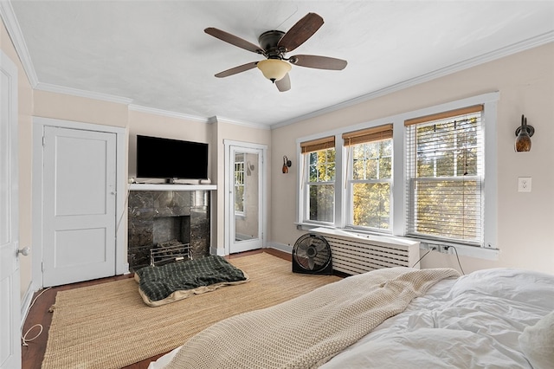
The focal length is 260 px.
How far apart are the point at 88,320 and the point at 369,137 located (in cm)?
378

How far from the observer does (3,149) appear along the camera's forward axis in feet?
4.81

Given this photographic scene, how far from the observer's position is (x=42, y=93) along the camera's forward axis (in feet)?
10.6

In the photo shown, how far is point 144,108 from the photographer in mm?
4129

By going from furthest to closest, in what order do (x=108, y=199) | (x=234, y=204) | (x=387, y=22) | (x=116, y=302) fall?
(x=234, y=204) > (x=108, y=199) > (x=116, y=302) > (x=387, y=22)

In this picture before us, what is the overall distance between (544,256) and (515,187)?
0.62m

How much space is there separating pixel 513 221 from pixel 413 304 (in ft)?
5.94

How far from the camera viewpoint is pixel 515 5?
1.86 m

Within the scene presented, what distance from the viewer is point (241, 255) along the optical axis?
15.5ft

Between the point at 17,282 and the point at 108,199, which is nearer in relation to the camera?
the point at 17,282

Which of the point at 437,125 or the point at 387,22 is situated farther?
the point at 437,125

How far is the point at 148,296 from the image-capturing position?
2.81m

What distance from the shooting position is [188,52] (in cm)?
247

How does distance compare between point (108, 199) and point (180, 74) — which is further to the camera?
point (108, 199)

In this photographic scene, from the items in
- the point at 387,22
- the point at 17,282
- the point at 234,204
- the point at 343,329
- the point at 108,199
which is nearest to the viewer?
the point at 343,329

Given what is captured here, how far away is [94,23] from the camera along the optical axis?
2.04 m

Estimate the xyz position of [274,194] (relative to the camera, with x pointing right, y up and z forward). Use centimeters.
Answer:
(-4, -20, 533)

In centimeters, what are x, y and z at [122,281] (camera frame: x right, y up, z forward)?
(-200, -125, 342)

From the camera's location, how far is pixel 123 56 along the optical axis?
2.55 m

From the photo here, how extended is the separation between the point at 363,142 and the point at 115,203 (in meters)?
3.59

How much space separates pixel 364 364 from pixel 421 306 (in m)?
0.76

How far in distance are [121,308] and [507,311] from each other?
10.1ft

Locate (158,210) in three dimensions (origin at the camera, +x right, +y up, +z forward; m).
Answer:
(-1.87, -0.40, 4.17)
